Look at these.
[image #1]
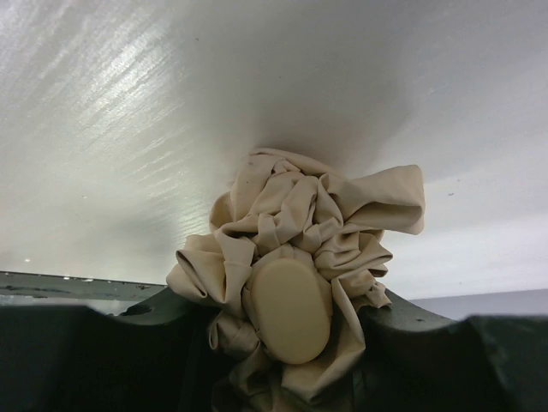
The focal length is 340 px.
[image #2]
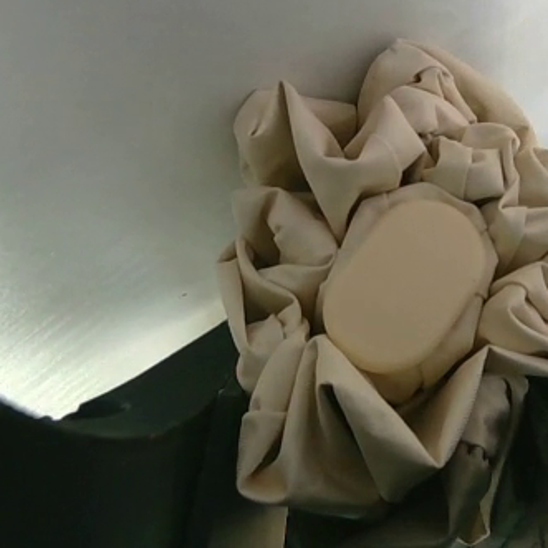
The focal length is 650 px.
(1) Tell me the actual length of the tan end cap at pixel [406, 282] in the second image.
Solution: ~2.3 centimeters
